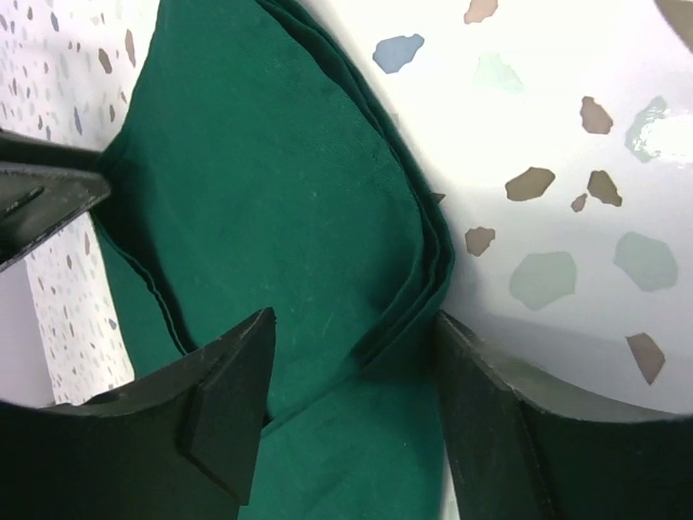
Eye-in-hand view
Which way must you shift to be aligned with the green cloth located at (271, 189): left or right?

left

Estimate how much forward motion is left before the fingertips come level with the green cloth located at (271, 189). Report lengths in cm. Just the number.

6.1

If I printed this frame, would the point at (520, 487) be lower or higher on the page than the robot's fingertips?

lower

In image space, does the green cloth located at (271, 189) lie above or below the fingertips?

above

